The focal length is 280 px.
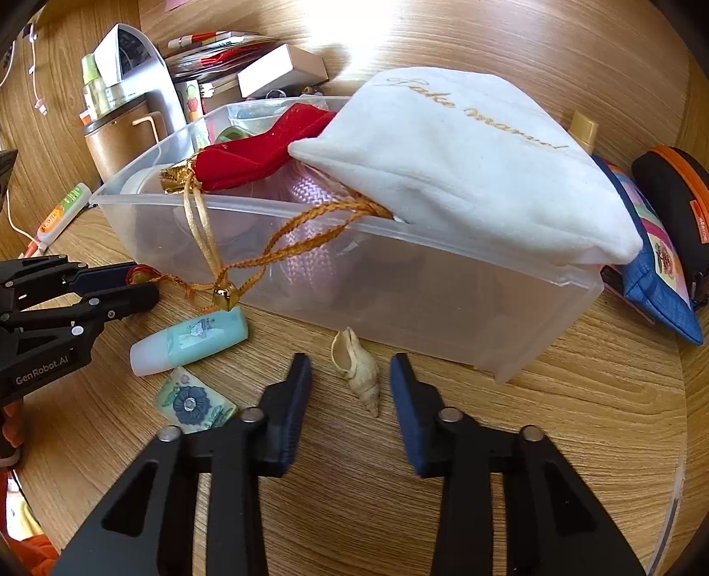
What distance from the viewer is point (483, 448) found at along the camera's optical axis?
6.1 cm

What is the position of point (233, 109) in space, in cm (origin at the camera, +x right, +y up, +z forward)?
(-11.2, 16.8, 20.6)

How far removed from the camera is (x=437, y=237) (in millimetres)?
73

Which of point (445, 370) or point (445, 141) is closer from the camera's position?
point (445, 141)

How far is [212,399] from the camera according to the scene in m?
0.104

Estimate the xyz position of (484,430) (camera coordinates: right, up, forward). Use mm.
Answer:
(38, -42, 69)

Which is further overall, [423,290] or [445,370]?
[445,370]

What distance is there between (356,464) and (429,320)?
2.60 inches

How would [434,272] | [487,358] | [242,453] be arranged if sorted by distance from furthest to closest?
1. [487,358]
2. [434,272]
3. [242,453]

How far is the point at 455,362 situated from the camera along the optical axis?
0.420 ft

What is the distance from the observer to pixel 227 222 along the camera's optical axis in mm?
92

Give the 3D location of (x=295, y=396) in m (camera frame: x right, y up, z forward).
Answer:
(-0.020, -0.037, 0.090)

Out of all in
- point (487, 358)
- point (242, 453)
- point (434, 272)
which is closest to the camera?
point (242, 453)

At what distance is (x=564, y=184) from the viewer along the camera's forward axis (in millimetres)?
59

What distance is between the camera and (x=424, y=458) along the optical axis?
6.3 cm

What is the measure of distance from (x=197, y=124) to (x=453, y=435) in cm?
26.6

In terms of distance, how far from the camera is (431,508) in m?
0.085

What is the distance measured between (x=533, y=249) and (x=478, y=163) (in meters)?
0.028

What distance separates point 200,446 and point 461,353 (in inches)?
4.28

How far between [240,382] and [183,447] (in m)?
0.062

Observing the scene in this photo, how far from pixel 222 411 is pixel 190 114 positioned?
30.4 cm

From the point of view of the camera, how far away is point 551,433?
0.100 metres
